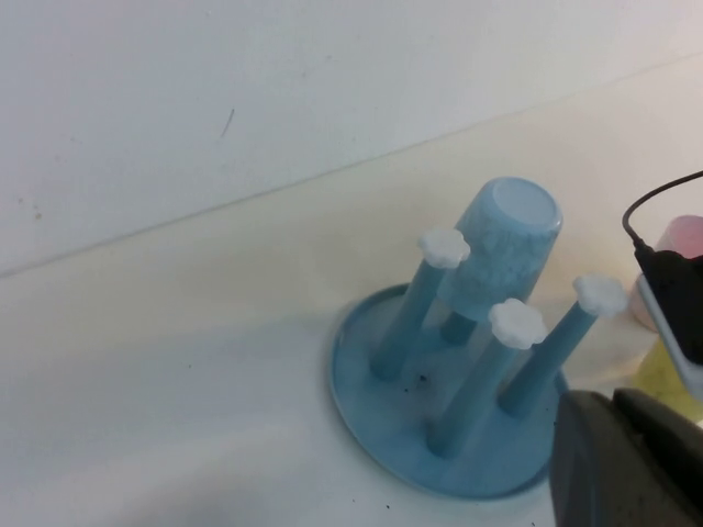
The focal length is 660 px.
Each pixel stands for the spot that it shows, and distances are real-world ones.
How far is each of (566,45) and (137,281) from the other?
0.556m

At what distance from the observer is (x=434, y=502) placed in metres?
0.451

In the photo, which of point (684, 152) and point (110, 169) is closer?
point (110, 169)

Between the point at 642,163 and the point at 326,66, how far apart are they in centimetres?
44.9

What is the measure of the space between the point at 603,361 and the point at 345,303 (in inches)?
8.88

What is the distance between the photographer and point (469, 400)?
432 mm

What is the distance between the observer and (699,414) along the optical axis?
0.516 meters

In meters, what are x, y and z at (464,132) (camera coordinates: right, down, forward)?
(0.137, -0.165, 0.782)

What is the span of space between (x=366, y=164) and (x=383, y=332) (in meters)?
0.236

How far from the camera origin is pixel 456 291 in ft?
1.615

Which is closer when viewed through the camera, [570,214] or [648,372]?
[648,372]

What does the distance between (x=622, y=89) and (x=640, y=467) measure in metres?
0.956

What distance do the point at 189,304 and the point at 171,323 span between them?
0.074ft

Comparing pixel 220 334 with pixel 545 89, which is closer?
pixel 220 334

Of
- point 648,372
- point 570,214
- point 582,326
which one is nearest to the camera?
point 582,326

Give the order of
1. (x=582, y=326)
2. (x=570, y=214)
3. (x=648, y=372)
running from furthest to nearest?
(x=570, y=214) → (x=648, y=372) → (x=582, y=326)

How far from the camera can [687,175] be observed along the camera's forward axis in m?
0.806

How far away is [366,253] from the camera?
0.612 metres

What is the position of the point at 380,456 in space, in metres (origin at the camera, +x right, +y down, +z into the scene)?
(0.023, 0.127, 0.456)

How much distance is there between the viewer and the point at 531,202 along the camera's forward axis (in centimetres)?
46.6

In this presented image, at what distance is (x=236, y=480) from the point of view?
1.447ft

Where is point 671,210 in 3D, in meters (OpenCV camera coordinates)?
(0.362, -0.069, 0.747)

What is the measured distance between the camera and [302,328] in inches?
21.11
